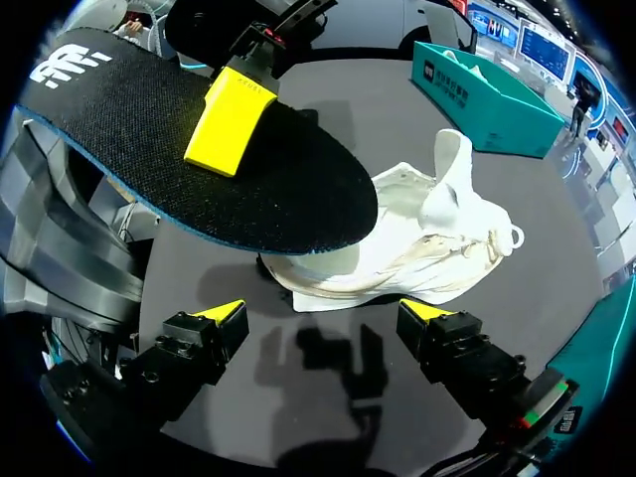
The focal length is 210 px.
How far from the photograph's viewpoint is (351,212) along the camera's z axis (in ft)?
0.39

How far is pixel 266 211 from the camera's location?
8.0cm

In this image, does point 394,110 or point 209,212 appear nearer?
point 209,212

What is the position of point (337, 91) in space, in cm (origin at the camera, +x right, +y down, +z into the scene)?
(3.8, -35.4, 46.1)

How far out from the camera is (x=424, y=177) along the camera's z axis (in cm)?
15.5

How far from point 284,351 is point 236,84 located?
230 mm

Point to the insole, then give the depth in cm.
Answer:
(150, 168), 4.9 cm

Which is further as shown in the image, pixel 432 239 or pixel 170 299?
pixel 170 299

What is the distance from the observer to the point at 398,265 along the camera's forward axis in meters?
0.14

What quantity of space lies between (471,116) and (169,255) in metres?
0.60

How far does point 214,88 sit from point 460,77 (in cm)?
46.9

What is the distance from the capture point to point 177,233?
289 mm

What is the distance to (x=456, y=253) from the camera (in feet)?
0.51

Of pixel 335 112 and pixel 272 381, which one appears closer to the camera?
pixel 272 381

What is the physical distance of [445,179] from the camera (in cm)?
9.9

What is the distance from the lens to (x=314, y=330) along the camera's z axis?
0.676 ft

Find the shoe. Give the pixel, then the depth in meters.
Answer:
(407, 249), 0.132 meters

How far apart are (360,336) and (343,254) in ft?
0.35

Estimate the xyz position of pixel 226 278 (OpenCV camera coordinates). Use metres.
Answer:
(-0.123, 0.064, 0.244)
